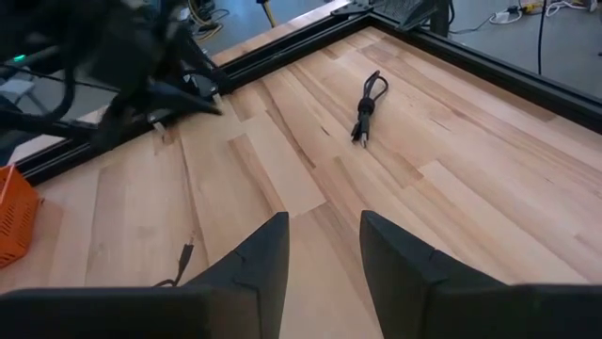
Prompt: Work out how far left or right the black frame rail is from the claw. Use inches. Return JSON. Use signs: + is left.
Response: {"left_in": -10.3}

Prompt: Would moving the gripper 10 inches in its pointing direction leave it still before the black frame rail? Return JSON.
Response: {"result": false}

